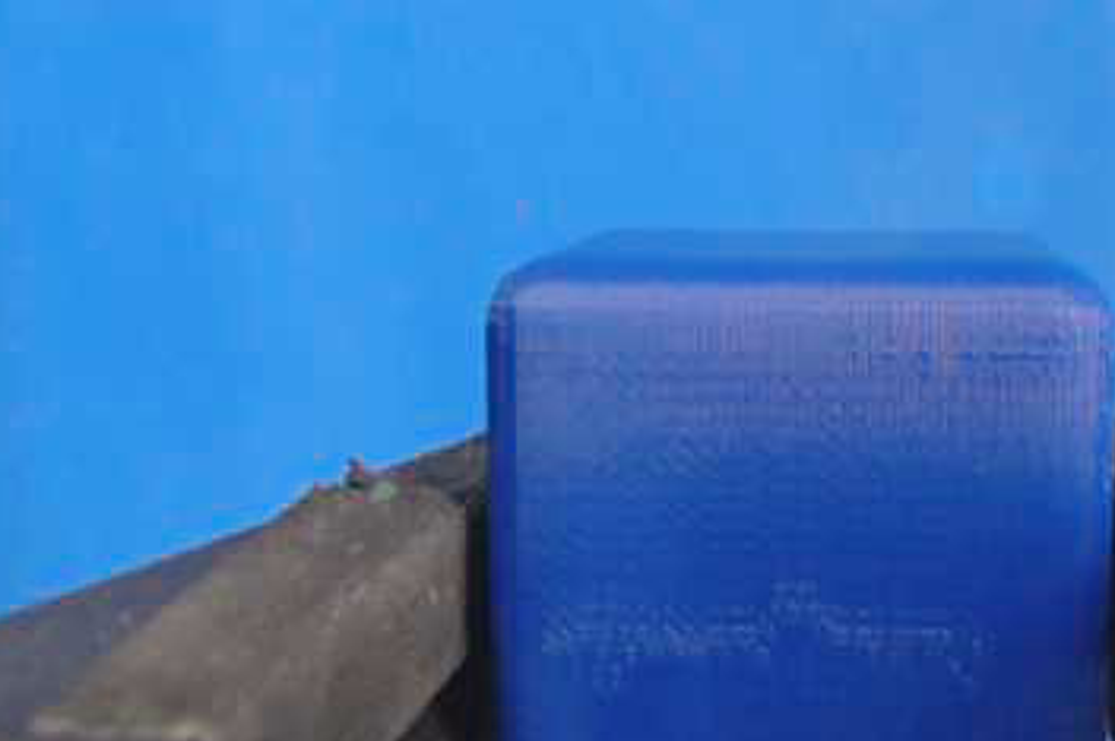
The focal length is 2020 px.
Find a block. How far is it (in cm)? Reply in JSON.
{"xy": [796, 539], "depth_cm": 13.4}
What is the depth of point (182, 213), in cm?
38.2
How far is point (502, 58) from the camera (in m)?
0.380
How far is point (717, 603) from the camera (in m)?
0.135
